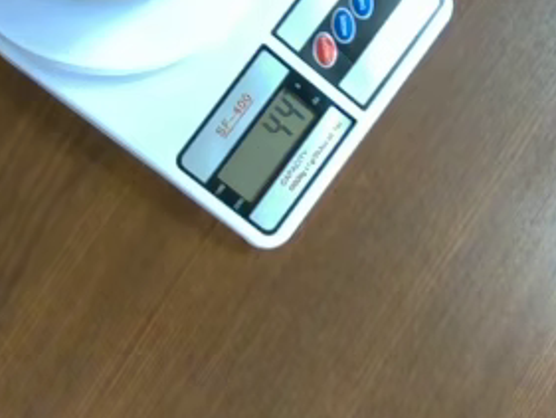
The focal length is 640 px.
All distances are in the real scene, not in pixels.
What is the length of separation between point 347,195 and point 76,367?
0.152 metres

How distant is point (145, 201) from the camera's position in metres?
0.303

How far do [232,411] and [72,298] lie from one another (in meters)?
0.092

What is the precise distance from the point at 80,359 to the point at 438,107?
0.211 m

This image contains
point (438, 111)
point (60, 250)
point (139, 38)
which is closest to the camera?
point (139, 38)

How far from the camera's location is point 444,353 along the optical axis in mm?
312

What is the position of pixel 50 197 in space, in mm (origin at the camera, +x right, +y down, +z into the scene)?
(-108, -6, 298)

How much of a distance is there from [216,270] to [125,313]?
0.047 meters

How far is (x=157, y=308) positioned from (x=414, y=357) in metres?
0.126

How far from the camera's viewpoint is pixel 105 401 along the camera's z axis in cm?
28.8

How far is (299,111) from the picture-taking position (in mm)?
300

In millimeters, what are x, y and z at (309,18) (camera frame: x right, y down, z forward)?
(14, -86, 304)

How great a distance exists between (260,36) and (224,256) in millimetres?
101

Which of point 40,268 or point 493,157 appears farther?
point 493,157

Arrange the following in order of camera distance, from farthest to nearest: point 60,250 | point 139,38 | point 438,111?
1. point 438,111
2. point 60,250
3. point 139,38

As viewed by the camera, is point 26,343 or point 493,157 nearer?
point 26,343

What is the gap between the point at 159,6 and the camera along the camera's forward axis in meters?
0.276

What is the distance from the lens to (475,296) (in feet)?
1.043

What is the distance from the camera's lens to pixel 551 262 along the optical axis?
1.068ft

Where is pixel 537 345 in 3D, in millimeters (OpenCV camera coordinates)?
(126, 67, 319)

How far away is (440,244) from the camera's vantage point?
31.9 centimetres

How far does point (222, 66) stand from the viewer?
29.3 centimetres

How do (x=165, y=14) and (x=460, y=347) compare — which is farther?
(x=460, y=347)
